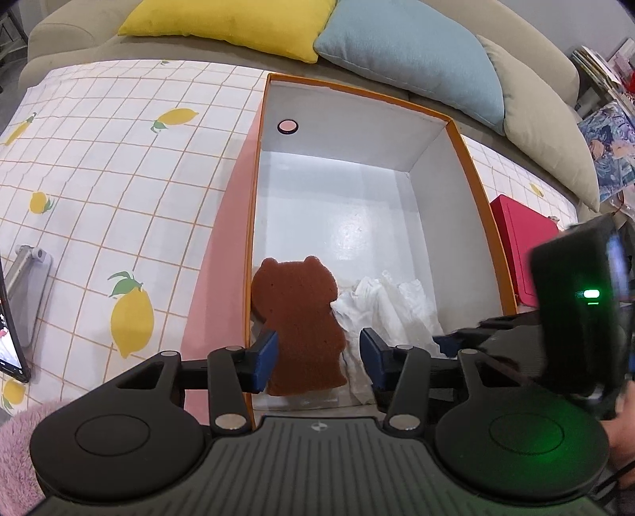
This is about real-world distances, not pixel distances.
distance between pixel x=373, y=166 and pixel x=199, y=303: 10.8 in.
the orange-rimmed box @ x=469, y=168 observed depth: 10.6 in.
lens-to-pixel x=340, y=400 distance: 10.0 in.
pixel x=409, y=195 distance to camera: 14.7 in.
